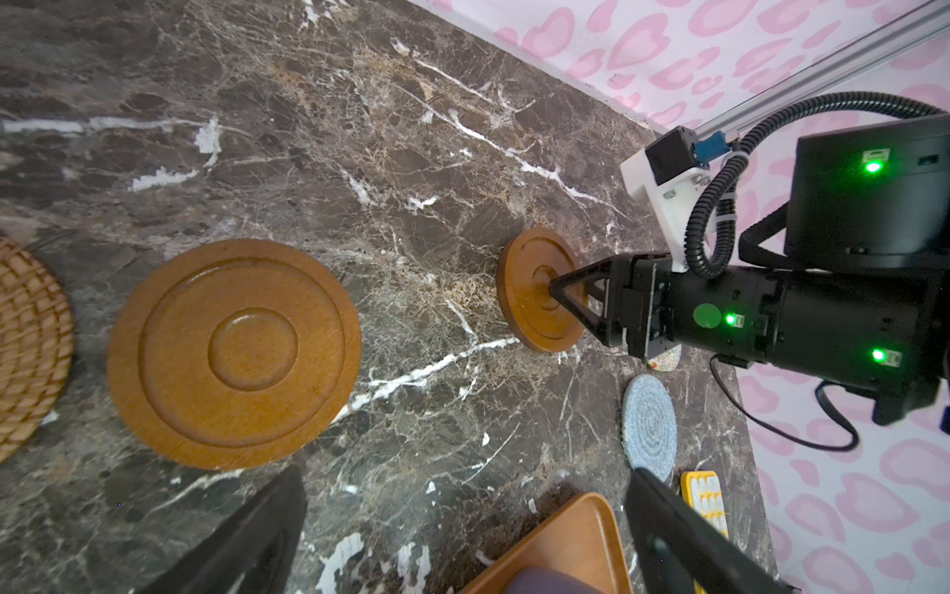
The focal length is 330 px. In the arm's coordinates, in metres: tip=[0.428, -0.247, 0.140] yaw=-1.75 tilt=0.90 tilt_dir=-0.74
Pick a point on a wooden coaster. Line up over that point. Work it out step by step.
Wooden coaster: pixel (235, 345)
Spot straight below the gripper: (337, 439)
Gap right in the picture ≈ -0.057 m
Gap up in the picture ≈ 0.047 m
Picture right, in the arm's axes = (cos(yaw), sin(yaw)) = (cos(-1.75), sin(-1.75)) = (-0.178, -0.984)
Picture up, in the arm's axes = (-sin(yaw), cos(yaw)) = (0.984, -0.178)
Move = gap right · picture right + gap up · picture up = -0.057 · (-0.178, -0.984) + 0.047 · (0.984, -0.178) = (0.056, 0.048) m
Goal = tip + move = (0.428, -0.247) + (0.056, 0.048) = (0.484, -0.199) m
Length of the move = √(0.056² + 0.048²) = 0.074 m
Lined up already (within 0.02 m)? 0.074 ≥ 0.02, so no
